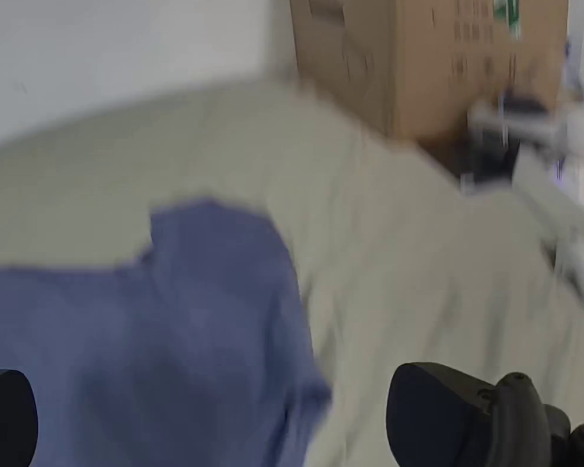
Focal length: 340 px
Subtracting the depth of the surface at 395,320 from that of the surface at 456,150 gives 0.257 metres.
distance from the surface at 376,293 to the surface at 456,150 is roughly 0.391 metres
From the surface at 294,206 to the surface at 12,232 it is 0.501 metres.
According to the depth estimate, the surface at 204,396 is 0.278 metres from the camera.
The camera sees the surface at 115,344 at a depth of 0.292 metres.
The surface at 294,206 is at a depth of 0.485 metres.
